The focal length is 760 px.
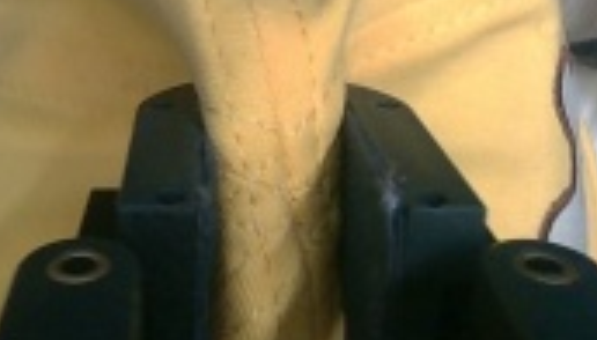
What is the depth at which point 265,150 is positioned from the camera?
0.306 feet

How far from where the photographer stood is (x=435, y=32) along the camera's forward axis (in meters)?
0.142

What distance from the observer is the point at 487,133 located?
15.0cm

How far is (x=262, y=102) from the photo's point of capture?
94 millimetres

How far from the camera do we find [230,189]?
0.092 metres

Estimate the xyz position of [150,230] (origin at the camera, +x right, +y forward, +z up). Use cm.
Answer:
(-1.5, 7.8, -0.6)

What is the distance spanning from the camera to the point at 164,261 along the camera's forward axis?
7.9cm

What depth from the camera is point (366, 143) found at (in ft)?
0.308

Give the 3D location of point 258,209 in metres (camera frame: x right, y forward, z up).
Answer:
(-0.005, 0.092, -0.005)

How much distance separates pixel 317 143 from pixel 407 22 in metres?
0.051

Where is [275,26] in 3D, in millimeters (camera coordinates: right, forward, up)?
(-3, 96, 18)

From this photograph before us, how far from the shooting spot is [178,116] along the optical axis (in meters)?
0.097

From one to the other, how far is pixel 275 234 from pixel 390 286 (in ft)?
0.054

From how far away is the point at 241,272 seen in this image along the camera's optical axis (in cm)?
9.2
